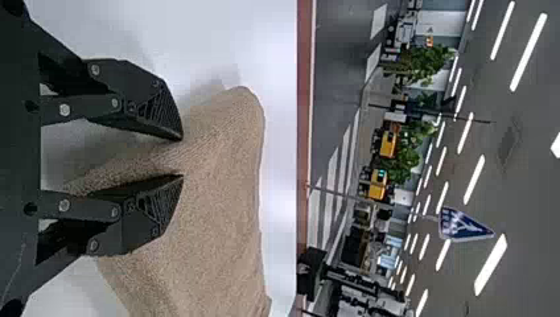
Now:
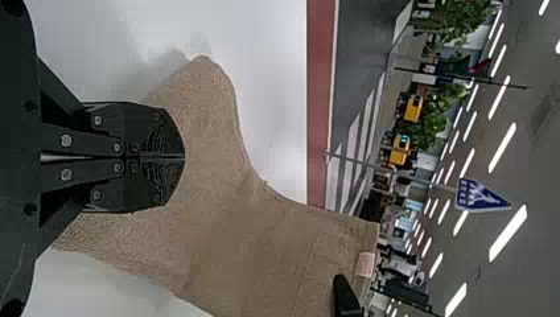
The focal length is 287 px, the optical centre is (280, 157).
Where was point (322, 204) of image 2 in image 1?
[304, 241]
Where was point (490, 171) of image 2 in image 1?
[465, 202]
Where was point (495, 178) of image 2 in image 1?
[471, 210]
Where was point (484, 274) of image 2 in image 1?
[472, 310]
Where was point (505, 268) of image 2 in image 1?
[492, 303]
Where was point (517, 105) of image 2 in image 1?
[483, 138]
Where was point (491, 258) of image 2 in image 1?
[477, 292]
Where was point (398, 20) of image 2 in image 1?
[368, 62]
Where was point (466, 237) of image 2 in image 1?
[450, 270]
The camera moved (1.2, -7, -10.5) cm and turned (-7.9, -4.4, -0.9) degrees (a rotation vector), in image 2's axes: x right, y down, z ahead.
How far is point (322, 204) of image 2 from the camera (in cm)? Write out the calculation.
Same point in image 1: (304, 241)
Lens distortion: small
With the camera's turn undone = (304, 241) rotated by (7.9, 4.4, 0.9) degrees = (324, 201)
Disparity in y = 201 − 204 = -3 px, too small to triangulate
Estimated depth ≈ 447.3 cm
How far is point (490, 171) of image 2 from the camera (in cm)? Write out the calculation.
Same point in image 1: (465, 202)
Lens distortion: small
With the camera's turn undone = (465, 202) rotated by (7.9, 4.4, 0.9) degrees = (495, 167)
Disparity in x = 495 − 490 = 5 px, too small to triangulate
Estimated depth ≈ 633.9 cm
